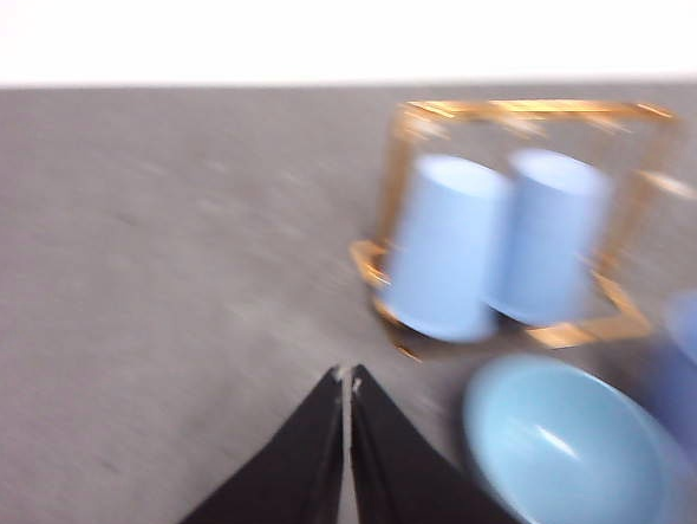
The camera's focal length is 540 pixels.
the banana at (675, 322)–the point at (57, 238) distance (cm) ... Not in the image.
point-to-point distance the point at (65, 360)–the point at (480, 69) (cm) ... 72
estimated depth of the point at (233, 453) (cm) ... 36
the bowl camera range (cm) ... 37
